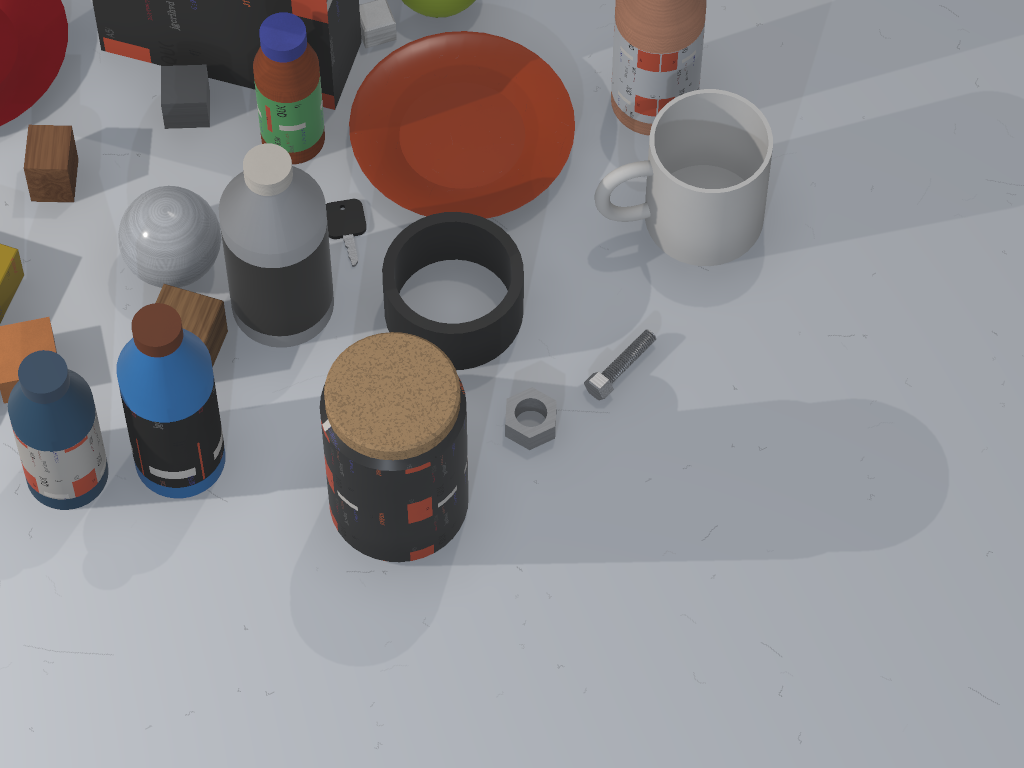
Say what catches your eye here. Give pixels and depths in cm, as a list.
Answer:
- key (346,223): 230.6 cm
- cube (185,96): 232.2 cm

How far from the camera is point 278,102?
2.268m

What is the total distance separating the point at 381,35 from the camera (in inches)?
93.27

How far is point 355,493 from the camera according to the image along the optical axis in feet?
6.942

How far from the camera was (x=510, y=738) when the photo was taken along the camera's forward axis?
6.999 feet

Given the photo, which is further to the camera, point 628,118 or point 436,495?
point 628,118

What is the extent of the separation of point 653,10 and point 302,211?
268 mm

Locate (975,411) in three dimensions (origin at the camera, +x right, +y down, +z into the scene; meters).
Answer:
(0.298, 0.018, 2.243)

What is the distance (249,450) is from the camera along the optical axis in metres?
2.229

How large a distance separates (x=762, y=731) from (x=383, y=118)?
50.2 centimetres

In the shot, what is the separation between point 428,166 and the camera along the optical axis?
2.327 m

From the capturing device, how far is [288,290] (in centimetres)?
220.3

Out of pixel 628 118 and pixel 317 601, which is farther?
pixel 628 118

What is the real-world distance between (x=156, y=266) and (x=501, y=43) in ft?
0.970

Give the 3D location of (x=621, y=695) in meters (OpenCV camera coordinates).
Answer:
(0.067, 0.192, 2.147)

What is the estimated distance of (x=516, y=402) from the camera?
2.226 meters

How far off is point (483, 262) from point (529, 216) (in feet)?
0.162
